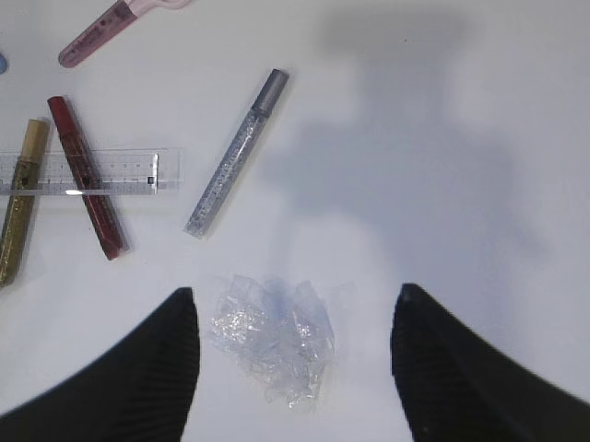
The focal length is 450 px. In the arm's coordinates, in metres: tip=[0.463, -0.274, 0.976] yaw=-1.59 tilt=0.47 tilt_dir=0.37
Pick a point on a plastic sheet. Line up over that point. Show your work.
Plastic sheet: pixel (272, 345)
Going straight down, the gripper lands at: (340, 243)
Offset right in the image ≈ -0.047 m
Offset up in the image ≈ -0.069 m
Image right, in the arm's axes = (cos(yaw), sin(yaw)) = (cos(-1.59), sin(-1.59)) = (-0.019, -1.000)
Image up, in the arm's axes = (-sin(yaw), cos(yaw)) = (1.000, -0.019)
Move = offset right × image right + offset up × image up = -0.047 × (-0.019, -1.000) + (-0.069) × (1.000, -0.019) = (-0.068, 0.048) m
New position = tip + move = (0.463, -0.274) + (-0.068, 0.048) = (0.395, -0.226) m
Distance to move = √((-0.068)² + 0.048²) = 0.083 m
Already lined up (within 0.02 m)? 0.083 ≥ 0.02, so no
